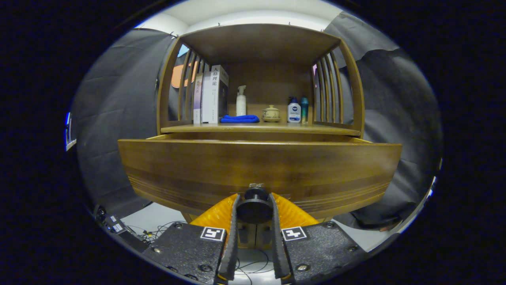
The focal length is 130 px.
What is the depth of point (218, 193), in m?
0.150
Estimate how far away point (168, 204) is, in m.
0.160
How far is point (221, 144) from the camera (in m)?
0.135
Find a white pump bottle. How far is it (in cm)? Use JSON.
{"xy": [241, 102], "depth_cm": 53.5}
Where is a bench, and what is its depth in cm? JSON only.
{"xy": [261, 128], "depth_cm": 26.3}
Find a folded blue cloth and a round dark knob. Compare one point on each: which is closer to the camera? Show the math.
Folded blue cloth: pixel (239, 118), depth ≈ 46.2 cm
Round dark knob: pixel (255, 208), depth ≈ 10.6 cm
Comparison: 10.6 < 46.2
Closer: round dark knob
